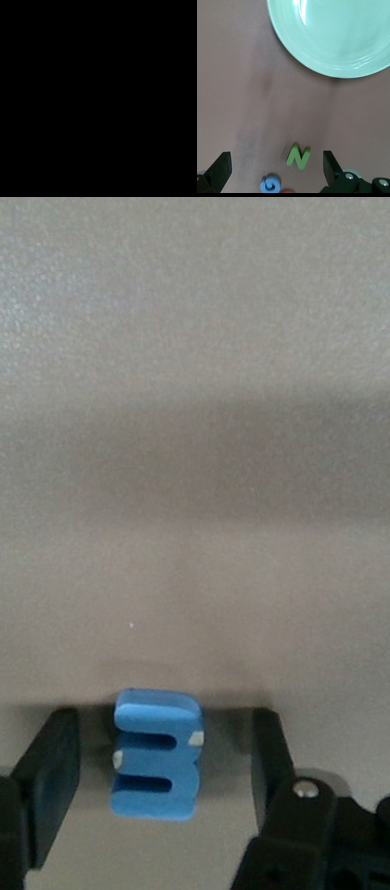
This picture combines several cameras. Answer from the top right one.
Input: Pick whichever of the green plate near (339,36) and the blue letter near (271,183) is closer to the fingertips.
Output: Between the green plate near (339,36) and the blue letter near (271,183), my fingertips are closest to the blue letter.
